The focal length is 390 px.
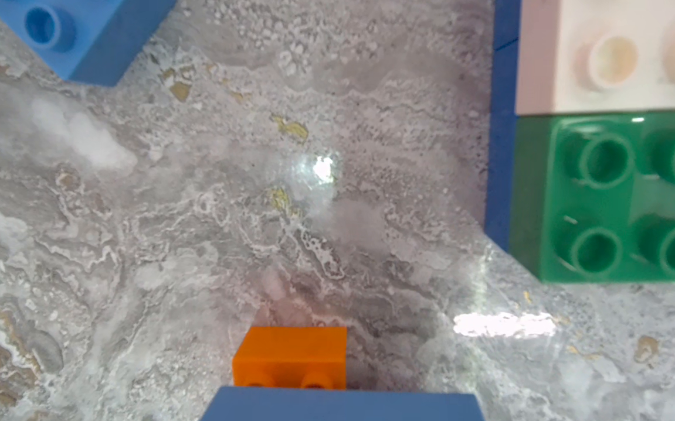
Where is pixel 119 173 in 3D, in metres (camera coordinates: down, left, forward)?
(-0.010, 0.066, 0.121)

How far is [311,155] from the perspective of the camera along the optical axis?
117 mm

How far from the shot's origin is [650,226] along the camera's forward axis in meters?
0.076

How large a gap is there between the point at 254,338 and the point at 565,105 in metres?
0.098

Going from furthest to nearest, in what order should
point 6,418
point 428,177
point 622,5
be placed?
point 6,418 > point 428,177 > point 622,5

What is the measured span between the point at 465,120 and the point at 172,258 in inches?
3.83

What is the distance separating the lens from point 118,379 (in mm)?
135

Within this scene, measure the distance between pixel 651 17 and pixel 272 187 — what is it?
0.304 ft

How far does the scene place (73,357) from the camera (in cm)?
13.4

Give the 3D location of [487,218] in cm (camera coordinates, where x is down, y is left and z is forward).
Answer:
(0.2, -4.4, 11.4)

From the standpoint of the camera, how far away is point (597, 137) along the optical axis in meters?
0.069

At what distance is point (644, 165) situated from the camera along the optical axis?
0.074 metres

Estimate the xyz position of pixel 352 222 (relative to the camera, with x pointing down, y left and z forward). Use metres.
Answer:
(0.004, -0.005, 0.119)

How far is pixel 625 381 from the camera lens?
4.85 inches

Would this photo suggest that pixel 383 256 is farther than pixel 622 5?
Yes

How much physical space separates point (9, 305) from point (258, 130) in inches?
4.01

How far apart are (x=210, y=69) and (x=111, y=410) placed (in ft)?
0.376

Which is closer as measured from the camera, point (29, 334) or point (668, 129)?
point (668, 129)

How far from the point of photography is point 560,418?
127mm

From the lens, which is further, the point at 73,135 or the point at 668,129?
the point at 73,135

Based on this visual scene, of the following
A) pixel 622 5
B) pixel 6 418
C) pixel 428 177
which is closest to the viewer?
pixel 622 5

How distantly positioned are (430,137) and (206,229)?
0.238 feet

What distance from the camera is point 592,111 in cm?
7.4
